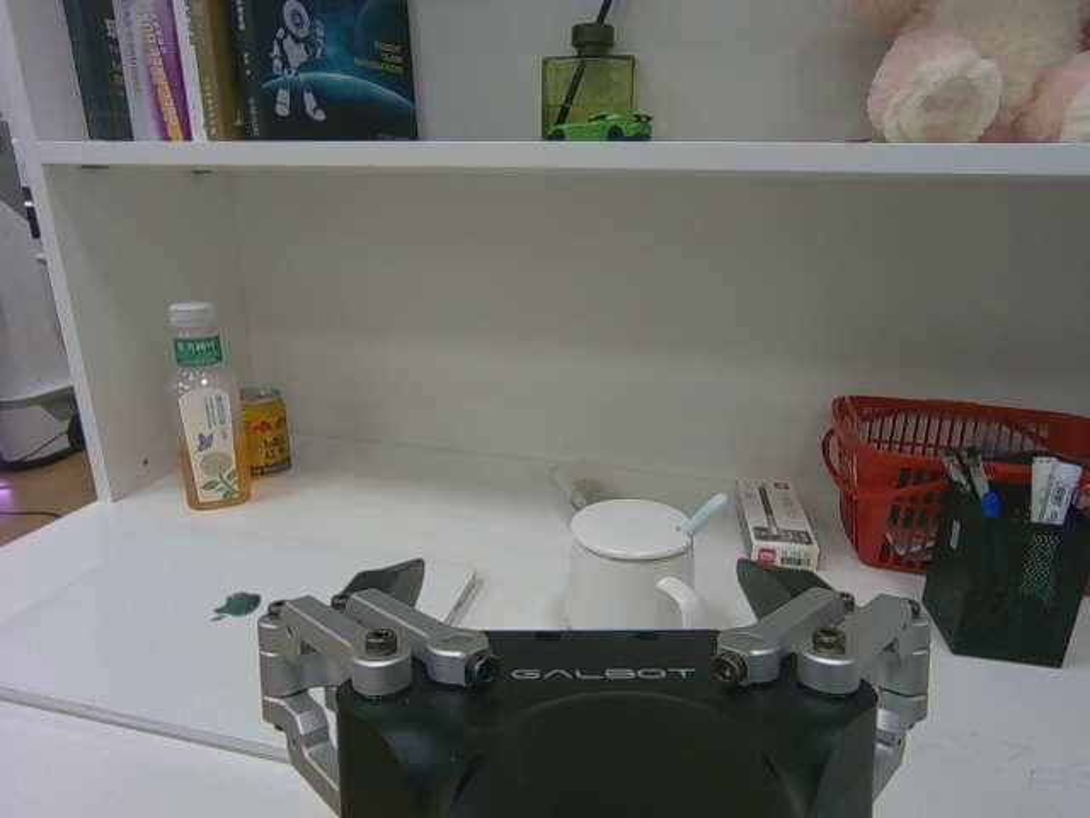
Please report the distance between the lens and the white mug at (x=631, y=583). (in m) 0.423 m.
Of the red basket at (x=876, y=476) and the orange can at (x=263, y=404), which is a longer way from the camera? The orange can.
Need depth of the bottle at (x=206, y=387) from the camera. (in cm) 63.5 cm.
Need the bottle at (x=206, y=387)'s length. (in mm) 202 mm.
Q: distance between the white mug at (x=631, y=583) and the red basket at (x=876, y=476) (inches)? 10.3 in.
